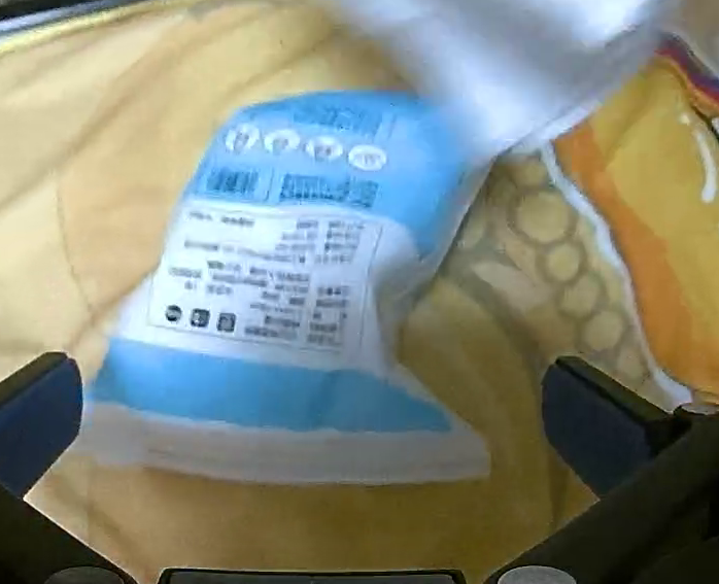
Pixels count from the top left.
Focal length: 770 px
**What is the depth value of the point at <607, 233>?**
about 21.9 centimetres

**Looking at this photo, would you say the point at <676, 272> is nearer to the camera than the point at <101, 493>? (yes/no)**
no

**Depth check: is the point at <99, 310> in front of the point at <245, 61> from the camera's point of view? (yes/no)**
yes

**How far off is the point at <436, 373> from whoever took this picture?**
about 19.5 centimetres

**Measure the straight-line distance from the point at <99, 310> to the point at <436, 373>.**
about 9.2 centimetres

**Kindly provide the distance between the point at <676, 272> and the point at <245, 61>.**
about 15.8 centimetres

